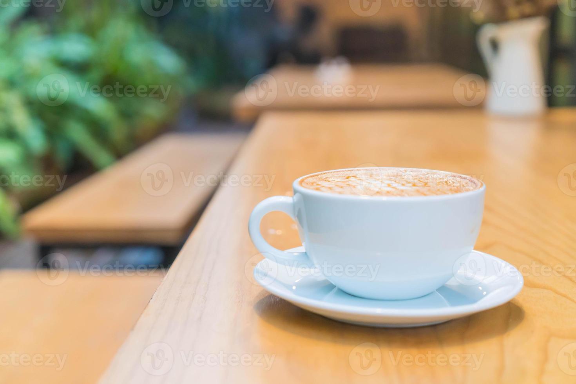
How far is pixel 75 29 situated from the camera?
4078 millimetres

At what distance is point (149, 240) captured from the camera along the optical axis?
4.64 ft

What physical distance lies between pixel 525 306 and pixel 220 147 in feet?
7.40

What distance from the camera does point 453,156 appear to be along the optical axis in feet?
3.37

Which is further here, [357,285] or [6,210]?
[6,210]

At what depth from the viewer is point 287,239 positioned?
1.89 ft

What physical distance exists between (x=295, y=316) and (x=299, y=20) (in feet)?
16.6

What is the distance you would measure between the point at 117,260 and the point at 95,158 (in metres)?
1.20

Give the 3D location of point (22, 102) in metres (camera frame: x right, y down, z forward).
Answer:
(-1.45, -0.49, 3.21)

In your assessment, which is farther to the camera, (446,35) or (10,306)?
(446,35)

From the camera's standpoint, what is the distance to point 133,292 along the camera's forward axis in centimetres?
107

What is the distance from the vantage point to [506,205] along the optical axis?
0.68 m

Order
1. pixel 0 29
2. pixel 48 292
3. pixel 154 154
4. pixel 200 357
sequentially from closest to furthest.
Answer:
pixel 200 357 → pixel 48 292 → pixel 154 154 → pixel 0 29

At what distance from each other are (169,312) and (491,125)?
120 cm

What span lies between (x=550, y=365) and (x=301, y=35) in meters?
5.11

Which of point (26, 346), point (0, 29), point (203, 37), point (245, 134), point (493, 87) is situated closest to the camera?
point (26, 346)

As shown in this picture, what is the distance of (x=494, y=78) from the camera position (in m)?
1.60

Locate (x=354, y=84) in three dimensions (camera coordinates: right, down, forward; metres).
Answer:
(0.30, -0.48, 2.60)

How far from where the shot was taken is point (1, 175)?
2.92 meters

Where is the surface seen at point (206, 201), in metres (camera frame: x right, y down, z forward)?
(-0.23, 0.03, 1.69)

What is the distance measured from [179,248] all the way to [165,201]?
138 mm

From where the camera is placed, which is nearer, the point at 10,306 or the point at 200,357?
the point at 200,357

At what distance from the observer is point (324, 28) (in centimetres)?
521
